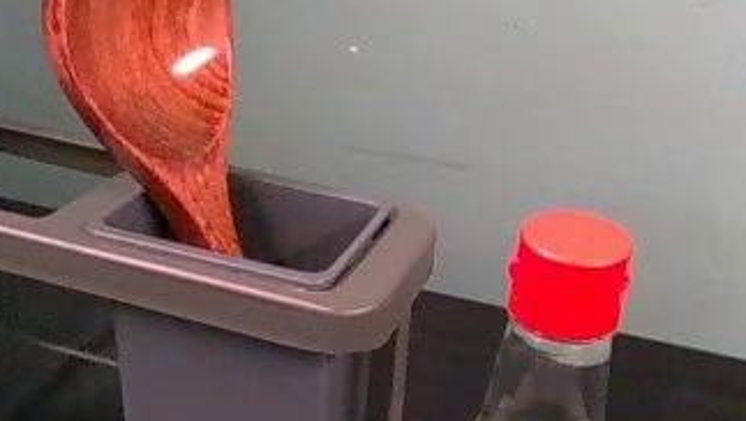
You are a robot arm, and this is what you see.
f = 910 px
I'm curious how wide the red cap at <569, 271> is.
A: 29 mm
B: 18 mm
C: 45 mm
Answer: A
Checking: how far is the red cap at <569, 271> from my camera right now?
A: 215 mm
B: 779 mm
C: 409 mm
Answer: A
